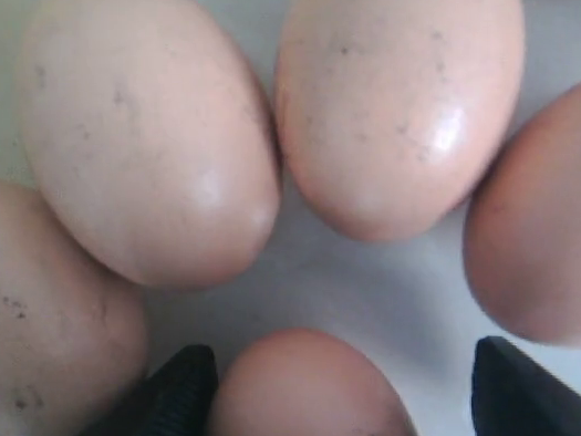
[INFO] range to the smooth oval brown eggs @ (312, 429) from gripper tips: 3.5 cm
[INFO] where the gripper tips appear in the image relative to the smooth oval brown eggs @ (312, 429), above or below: above
